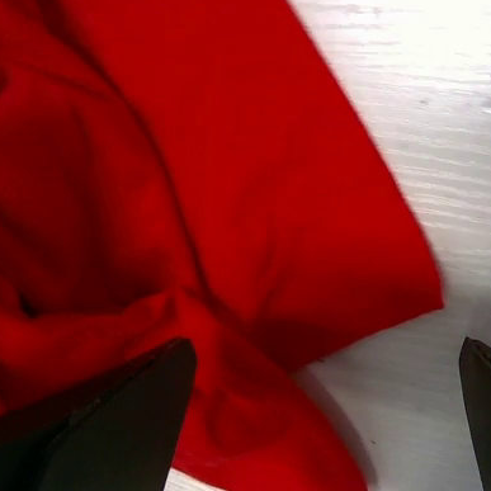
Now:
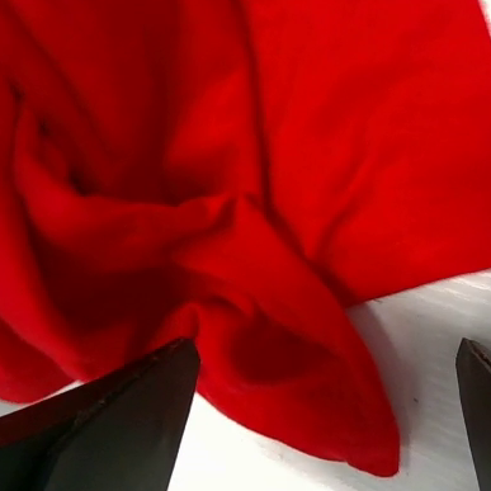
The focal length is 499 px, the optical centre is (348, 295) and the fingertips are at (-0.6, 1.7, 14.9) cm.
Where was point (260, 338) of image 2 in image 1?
[223, 414]
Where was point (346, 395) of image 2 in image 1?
[307, 452]
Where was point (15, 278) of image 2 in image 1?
out of view
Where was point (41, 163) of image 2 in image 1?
out of view
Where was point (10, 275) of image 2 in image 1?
out of view
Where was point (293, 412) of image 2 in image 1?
[264, 475]
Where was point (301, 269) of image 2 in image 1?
[245, 346]
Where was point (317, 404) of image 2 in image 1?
[283, 464]
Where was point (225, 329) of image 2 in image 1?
[191, 410]
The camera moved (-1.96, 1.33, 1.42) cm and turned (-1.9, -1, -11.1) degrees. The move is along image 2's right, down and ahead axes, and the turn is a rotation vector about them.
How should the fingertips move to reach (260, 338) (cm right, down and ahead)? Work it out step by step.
In image 1: (223, 414)
Lens distortion: small
With the camera's turn undone = (223, 414) rotated by (1.9, 1, 11.1) degrees = (214, 371)
Shift in x = 214 - 260 = -46 px
Pixels from centre = 214 - 348 = -134 px
Depth = (focal length * move right - pixels from centre * move ahead) / shift = (499 * (-1.96) - (-134) * 1.42) / (-46) = (-978.04 - (-190.28)) / (-46) = -787.76 / (-46) = 17.1 cm
Right of the camera = (x - centre x) * depth / focal length = (260 - 348) * 17.1 / 499 = -3.0 cm
Down from the camera = (y - centre y) * depth / focal length = (338 - 295) * 17.1 / 499 = 1.5 cm
Offset = (right, down, depth) - fingertips = (-3.0, 1.5, 17.1) - (-0.6, 1.7, 14.9) = (-2.4, -0.2, 2.2) cm
If I closed now, would that point be between the fingertips? maybe
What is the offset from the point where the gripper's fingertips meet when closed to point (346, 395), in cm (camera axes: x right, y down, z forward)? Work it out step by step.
In image 1: (307, 452)
Lens distortion: small
With the camera's turn undone = (307, 452) rotated by (1.9, 1, 11.1) degrees = (289, 424)
Shift in x = 289 - 346 = -57 px
Pixels from centre = 289 - 348 = -59 px
Depth = (focal length * move right - pixels from centre * move ahead) / shift = (499 * (-1.96) - (-59) * 1.42) / (-57) = (-978.04 - (-83.78)) / (-57) = -894.26 / (-57) = 15.7 cm
Right of the camera = (x - centre x) * depth / focal length = (346 - 348) * 15.7 / 499 = -0.1 cm
Down from the camera = (y - centre y) * depth / focal length = (395 - 295) * 15.7 / 499 = 3.1 cm
Offset = (right, down, depth) - fingertips = (-0.1, 3.1, 15.7) - (-0.6, 1.7, 14.9) = (0.5, 1.4, 0.8) cm
If I closed now, would that point be between the fingertips? maybe
